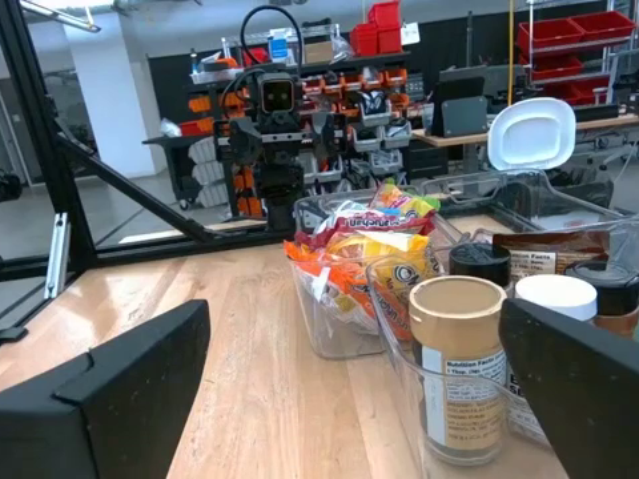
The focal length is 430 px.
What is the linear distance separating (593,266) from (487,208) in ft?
1.583

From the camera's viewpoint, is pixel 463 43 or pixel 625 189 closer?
pixel 625 189

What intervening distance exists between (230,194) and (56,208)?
2269mm

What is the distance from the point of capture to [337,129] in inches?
24.45

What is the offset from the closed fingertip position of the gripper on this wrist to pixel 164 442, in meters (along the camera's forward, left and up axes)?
(-0.028, 0.039, -0.019)

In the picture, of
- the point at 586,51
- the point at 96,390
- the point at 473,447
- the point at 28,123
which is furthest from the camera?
the point at 586,51

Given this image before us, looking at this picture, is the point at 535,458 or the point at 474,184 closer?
the point at 535,458

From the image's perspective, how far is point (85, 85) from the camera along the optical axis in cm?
487.6

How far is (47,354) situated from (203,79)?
2.483 m

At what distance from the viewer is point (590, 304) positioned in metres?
0.252

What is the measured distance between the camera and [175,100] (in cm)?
472.3

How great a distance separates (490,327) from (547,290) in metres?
0.054

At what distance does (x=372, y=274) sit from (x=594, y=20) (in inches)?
221.83

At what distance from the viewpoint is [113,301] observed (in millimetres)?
612

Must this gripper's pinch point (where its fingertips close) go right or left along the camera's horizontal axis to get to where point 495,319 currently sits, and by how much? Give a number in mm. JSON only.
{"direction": "right", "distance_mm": 92}

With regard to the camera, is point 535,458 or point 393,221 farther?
point 393,221

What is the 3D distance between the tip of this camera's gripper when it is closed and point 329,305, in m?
0.289

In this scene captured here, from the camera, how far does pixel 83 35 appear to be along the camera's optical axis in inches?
187.32

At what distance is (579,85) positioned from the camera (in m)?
4.367

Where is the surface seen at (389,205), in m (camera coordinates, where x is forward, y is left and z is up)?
(0.539, -0.087, 0.042)

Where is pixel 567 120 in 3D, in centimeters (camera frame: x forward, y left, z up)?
(211.2, -121.8, 58.5)

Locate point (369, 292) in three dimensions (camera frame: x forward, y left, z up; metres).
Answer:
(0.364, -0.042, -0.045)

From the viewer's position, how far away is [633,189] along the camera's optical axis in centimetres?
331.0

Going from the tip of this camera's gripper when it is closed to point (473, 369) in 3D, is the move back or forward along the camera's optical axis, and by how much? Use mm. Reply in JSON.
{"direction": "forward", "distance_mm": 142}

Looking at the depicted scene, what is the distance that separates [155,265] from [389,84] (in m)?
1.876

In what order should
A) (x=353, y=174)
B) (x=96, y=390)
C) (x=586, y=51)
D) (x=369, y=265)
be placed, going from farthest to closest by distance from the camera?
1. (x=586, y=51)
2. (x=353, y=174)
3. (x=369, y=265)
4. (x=96, y=390)

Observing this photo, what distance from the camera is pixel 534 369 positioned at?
0.091 metres
